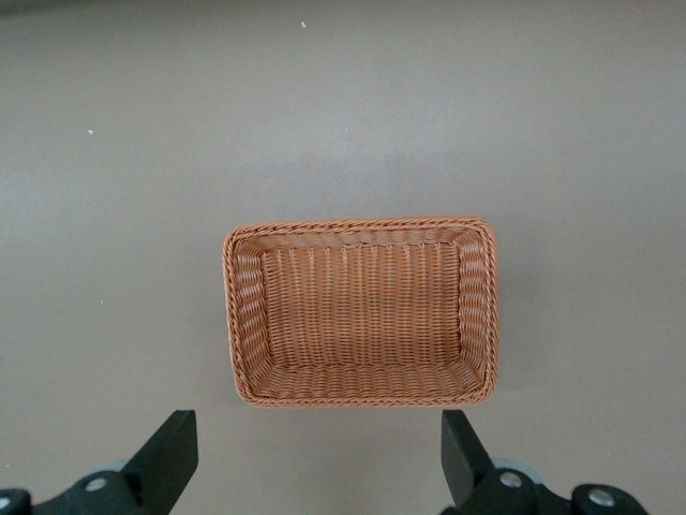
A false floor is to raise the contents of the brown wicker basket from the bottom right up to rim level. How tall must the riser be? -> 6.3 cm
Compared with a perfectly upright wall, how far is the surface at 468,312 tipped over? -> 23°
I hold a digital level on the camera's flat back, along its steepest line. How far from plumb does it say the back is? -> 83°
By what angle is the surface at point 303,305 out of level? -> 1°
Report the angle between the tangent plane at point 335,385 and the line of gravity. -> 17°
